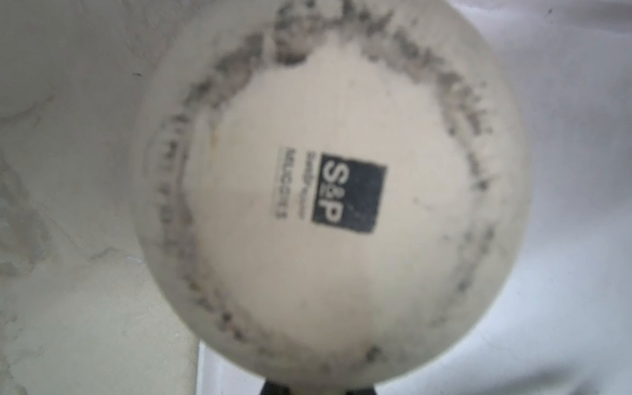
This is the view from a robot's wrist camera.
As for pixel column 123, row 332 and pixel column 564, row 120, the farther away is pixel column 123, row 332.
Pixel column 557, row 128 has a depth from the camera of 12.6 centimetres.
The depth of pixel column 542, row 60 is 11.9 centimetres.
The depth of pixel column 6, row 37 is 13.5 centimetres.
The camera depth at pixel column 458, row 352 is 15.4 centimetres.
